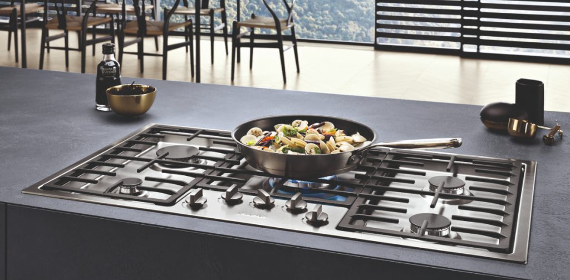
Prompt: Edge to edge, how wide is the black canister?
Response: My estimate is 0.2 ft.

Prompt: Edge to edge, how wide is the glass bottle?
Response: My estimate is 0.2 ft.

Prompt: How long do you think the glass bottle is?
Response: close to 0.5 ft

